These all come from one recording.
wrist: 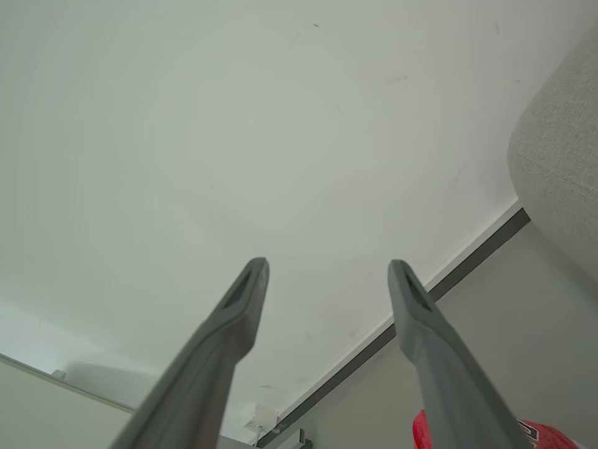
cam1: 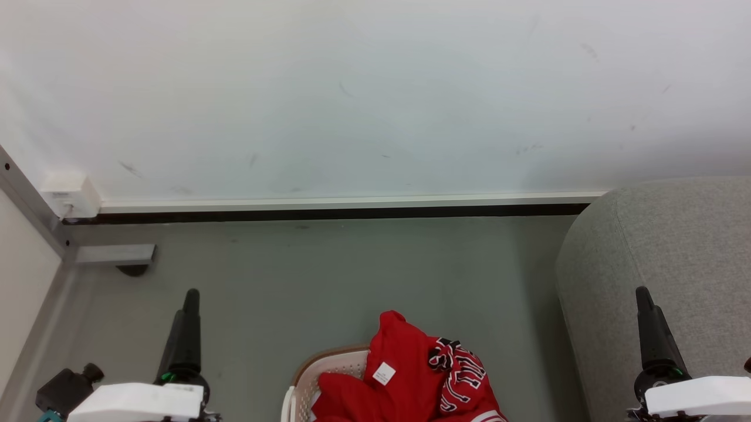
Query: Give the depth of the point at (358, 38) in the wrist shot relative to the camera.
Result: It's roughly 0.518 meters from the lens.
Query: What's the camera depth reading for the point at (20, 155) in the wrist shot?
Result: About 0.674 meters.
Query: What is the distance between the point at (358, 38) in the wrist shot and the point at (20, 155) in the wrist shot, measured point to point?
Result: Straight line: 0.709 meters.
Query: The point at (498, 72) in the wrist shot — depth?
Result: 0.514 meters from the camera.
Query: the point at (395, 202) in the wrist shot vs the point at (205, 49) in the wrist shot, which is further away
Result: The point at (395, 202) in the wrist shot.
